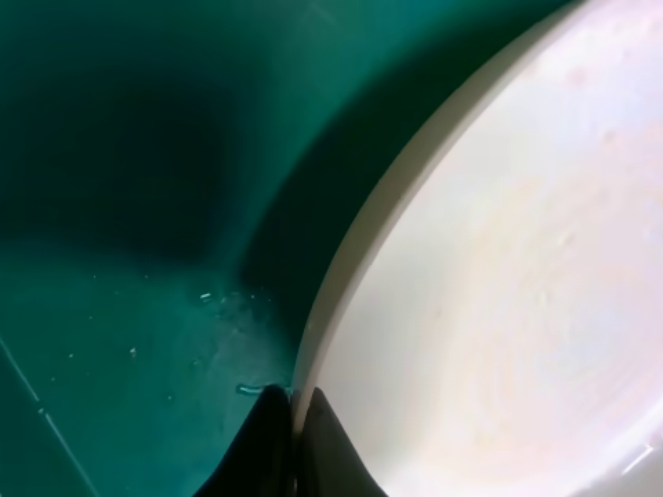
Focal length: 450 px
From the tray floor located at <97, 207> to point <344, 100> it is 0.062 m.
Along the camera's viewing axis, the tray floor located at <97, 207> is 0.099 m out.
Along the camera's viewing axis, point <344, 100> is 0.104 m out.
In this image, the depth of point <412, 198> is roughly 0.097 m.
